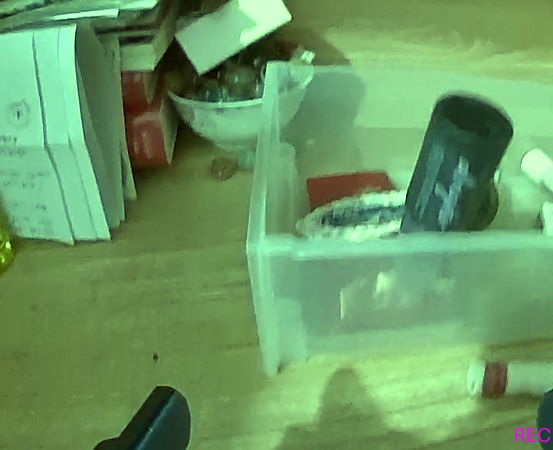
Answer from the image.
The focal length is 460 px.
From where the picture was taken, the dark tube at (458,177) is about 129 mm away.
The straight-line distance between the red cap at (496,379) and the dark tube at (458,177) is 97 mm.
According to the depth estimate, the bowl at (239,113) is 288 mm from the camera.
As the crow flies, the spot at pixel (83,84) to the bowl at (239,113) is 107 mm.
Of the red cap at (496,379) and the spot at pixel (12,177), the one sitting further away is the spot at pixel (12,177).
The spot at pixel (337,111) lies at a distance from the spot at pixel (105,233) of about 161 mm.
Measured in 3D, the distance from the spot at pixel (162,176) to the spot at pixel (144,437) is 249 mm.
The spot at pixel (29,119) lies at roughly 214 mm from the camera.
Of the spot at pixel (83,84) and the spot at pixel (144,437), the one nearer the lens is the spot at pixel (144,437).
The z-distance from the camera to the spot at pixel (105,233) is 263 mm.
